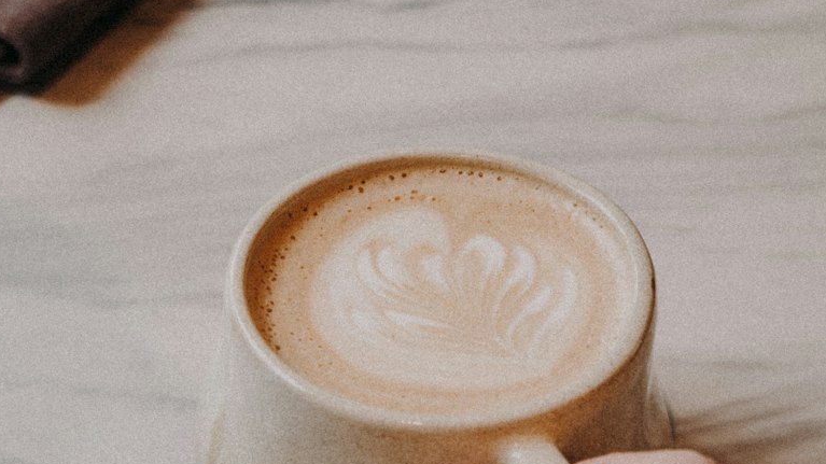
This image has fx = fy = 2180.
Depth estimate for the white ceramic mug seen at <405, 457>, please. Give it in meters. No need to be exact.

0.42

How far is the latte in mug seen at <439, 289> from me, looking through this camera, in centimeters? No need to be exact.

48

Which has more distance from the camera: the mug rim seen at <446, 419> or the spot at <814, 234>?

spot at <814, 234>

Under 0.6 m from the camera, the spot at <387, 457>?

yep

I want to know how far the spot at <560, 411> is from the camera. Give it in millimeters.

423

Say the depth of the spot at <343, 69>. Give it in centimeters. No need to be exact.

60

